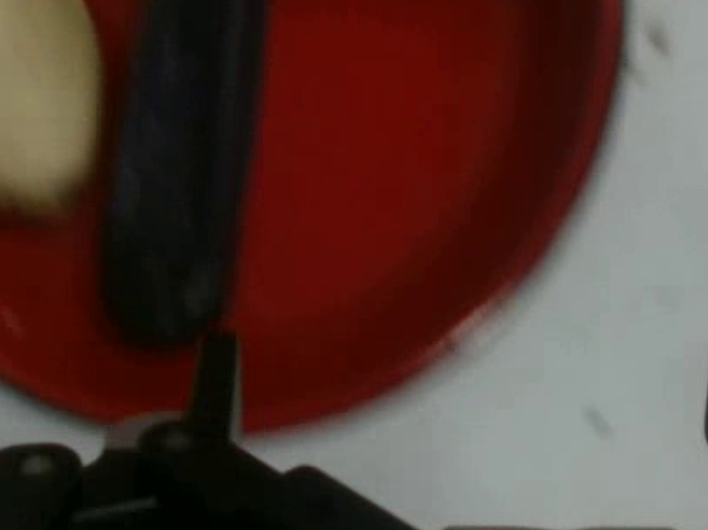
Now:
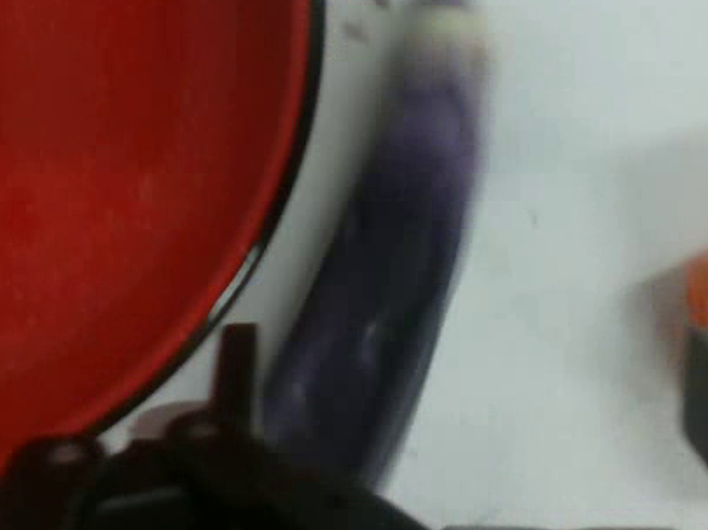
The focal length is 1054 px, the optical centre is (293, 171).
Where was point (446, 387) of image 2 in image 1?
[665, 390]
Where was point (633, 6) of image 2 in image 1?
out of view
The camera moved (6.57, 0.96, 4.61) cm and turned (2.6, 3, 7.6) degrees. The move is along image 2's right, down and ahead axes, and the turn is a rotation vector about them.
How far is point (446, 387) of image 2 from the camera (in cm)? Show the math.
Match in image 1: (665, 390)
Lens distortion: small
Without the rotation = (665, 390) rotated by (-2.6, -3, -7.6) degrees = (636, 389)
Shift in x = 636 - 446 = 190 px
Pixels from centre = 636 - 293 = 343 px
Depth = (focal length * move right - pixels from centre * move ahead) / shift = (1054 * 6.57 - 343 * 4.61) / 190 = (6924.78 - 1581.23) / 190 = 5343.55 / 190 = 28.1 cm
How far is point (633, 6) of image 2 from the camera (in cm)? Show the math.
Match in image 1: out of view, so can't triangulate
Estimated depth ≈ 28.1 cm
